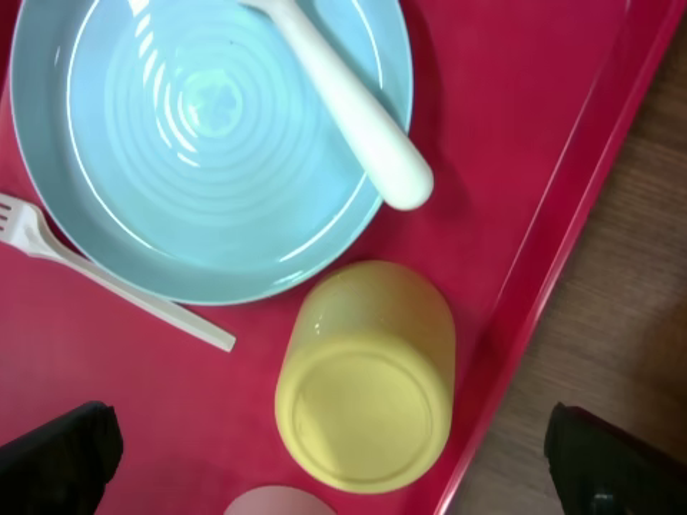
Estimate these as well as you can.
farther from viewpoint the spot at pixel 189,442 vs the spot at pixel 630,474 = The spot at pixel 189,442.
camera-to-spot at pixel 264,123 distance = 21.5 centimetres.
closer to camera (the spot at pixel 126,291 vs the spot at pixel 630,165) = The spot at pixel 630,165.
distance the spot at pixel 264,123 to the spot at pixel 189,442 = 17.5 centimetres.
